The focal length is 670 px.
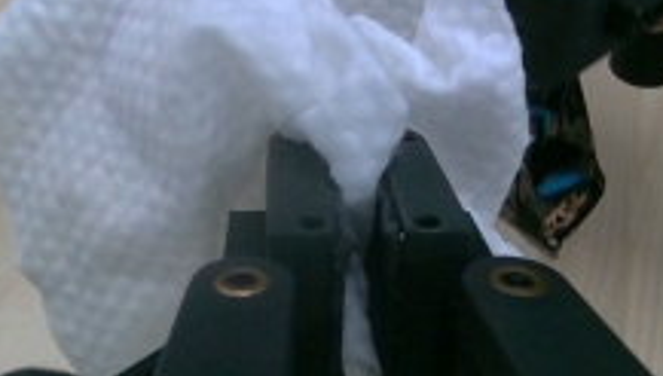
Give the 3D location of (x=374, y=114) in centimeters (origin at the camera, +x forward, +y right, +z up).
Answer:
(8.9, 0.6, 1.0)

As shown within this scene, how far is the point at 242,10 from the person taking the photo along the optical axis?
0.08 metres

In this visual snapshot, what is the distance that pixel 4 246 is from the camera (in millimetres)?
211

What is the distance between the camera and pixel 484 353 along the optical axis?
0.207 ft

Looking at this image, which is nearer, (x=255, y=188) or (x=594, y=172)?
(x=255, y=188)

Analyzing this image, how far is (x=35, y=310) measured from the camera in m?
0.20

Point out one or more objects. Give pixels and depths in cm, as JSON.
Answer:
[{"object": "wipe", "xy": [212, 90], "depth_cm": 8.8}]

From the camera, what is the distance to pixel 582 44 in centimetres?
12.3

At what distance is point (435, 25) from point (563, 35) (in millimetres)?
34

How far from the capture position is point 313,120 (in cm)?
8.7

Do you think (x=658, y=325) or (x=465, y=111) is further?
(x=658, y=325)

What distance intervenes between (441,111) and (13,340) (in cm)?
15.7

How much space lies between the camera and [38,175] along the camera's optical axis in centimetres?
10.0

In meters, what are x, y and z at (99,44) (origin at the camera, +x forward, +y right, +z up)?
(0.094, -0.034, 0.021)

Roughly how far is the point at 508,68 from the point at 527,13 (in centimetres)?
2.2

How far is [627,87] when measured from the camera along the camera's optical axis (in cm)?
37.9
